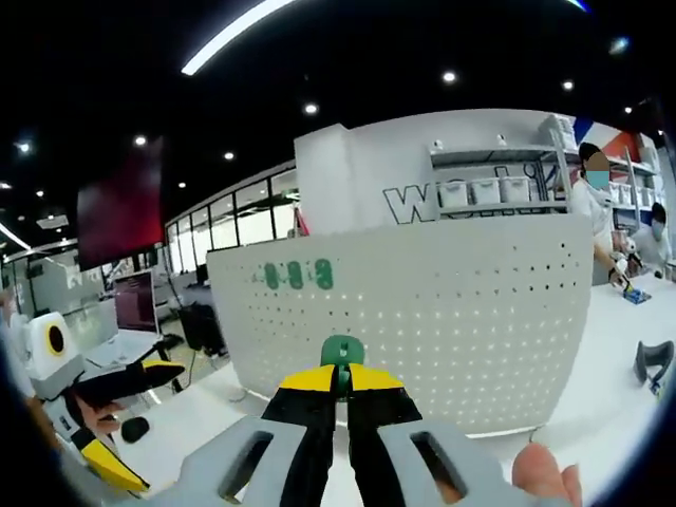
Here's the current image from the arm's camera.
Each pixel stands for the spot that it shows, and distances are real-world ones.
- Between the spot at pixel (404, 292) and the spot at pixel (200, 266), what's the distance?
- around 292 centimeters
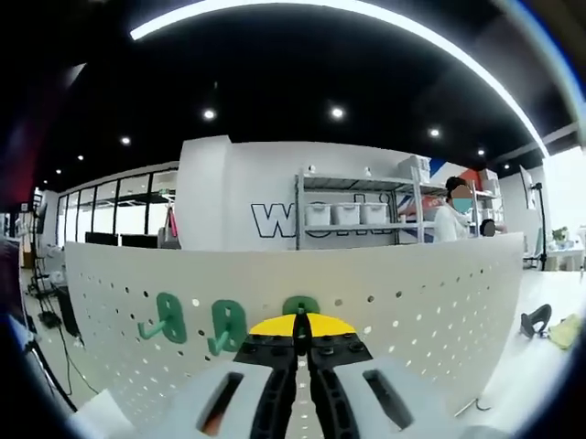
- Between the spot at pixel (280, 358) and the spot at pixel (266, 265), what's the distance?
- around 7 centimeters
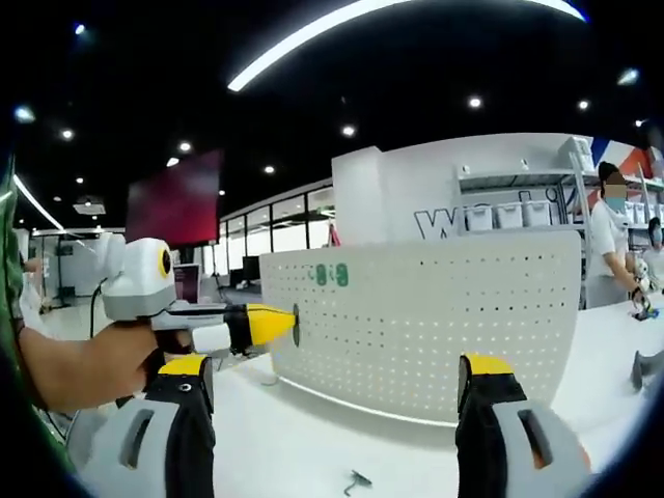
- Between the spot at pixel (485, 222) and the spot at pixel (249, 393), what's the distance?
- around 221 centimeters
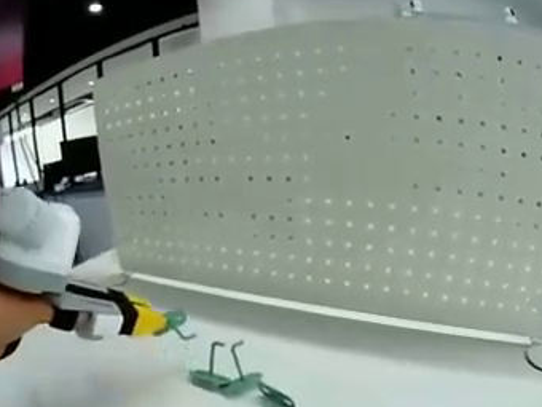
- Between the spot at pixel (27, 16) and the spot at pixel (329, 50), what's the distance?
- around 64 centimeters
